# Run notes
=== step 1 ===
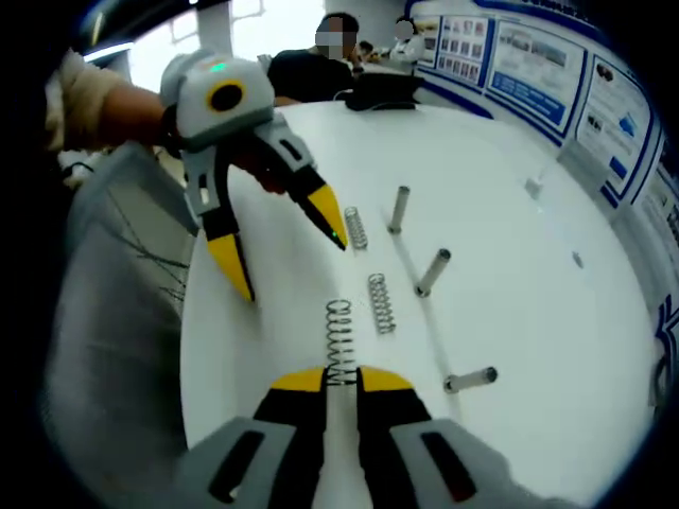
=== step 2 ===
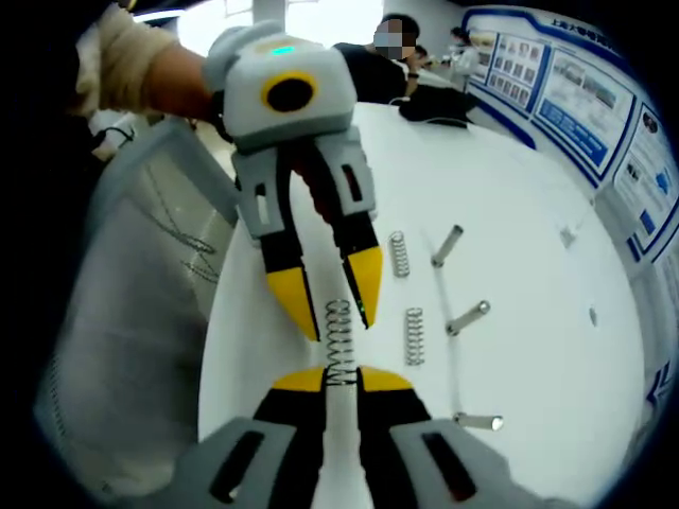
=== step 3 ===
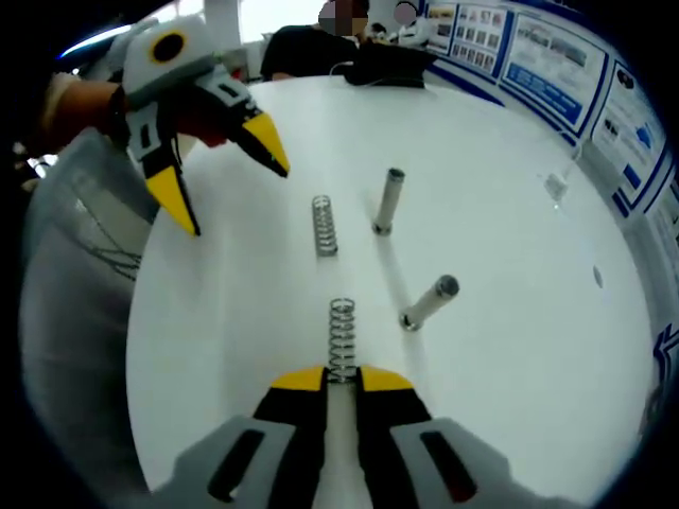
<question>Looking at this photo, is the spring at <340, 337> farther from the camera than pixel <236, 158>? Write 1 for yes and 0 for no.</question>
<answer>0</answer>
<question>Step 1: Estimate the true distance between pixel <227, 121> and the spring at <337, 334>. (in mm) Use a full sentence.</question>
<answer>From pixel <227, 121> to the spring at <337, 334> it is 192 millimetres.</answer>
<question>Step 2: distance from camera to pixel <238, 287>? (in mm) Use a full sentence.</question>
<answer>The range from the camera to pixel <238, 287> is 210 millimetres.</answer>
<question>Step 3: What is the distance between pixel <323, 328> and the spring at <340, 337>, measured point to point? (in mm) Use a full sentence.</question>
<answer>The actual distance between pixel <323, 328> and the spring at <340, 337> is close to 13 millimetres.</answer>
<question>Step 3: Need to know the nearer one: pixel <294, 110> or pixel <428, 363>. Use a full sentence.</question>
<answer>Weighing pixel <294, 110> against pixel <428, 363> for camera distance, the nearer is pixel <428, 363>.</answer>
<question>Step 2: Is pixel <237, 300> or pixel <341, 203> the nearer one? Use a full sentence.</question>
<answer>Out of pixel <237, 300> and pixel <341, 203>, closest to the camera is pixel <341, 203>.</answer>
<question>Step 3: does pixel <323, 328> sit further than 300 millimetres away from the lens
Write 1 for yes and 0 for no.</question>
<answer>0</answer>
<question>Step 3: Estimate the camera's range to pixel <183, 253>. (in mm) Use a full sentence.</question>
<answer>Pixel <183, 253> is at a depth of 164 millimetres.</answer>
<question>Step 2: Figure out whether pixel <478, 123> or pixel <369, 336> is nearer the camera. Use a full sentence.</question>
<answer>Measured from the camera, the closer of pixel <369, 336> and pixel <478, 123> is pixel <369, 336>.</answer>
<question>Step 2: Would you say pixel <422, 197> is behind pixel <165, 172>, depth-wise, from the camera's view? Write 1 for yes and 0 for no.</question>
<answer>0</answer>
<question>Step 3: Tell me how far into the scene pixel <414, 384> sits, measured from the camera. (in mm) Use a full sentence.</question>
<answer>Pixel <414, 384> lies at roughly 122 millimetres from the camera.</answer>
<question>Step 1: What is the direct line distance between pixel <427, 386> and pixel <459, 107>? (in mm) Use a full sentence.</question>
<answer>The direct distance between pixel <427, 386> and pixel <459, 107> works out to 3354 millimetres.</answer>
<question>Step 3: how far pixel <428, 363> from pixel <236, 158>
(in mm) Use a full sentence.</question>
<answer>The 3D distance between pixel <428, 363> and pixel <236, 158> comes to 291 millimetres.</answer>
